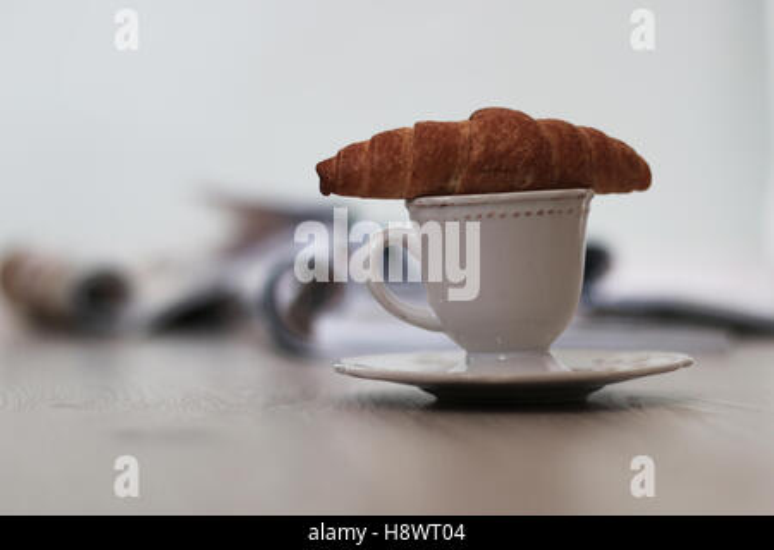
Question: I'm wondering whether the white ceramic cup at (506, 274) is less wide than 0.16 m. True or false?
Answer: True.

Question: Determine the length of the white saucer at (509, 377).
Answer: 0.147 m.

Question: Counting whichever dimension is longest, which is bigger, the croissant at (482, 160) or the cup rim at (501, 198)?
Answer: The croissant.

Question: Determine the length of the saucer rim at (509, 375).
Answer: 0.152 m.

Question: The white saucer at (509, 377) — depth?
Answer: 0.606 m.

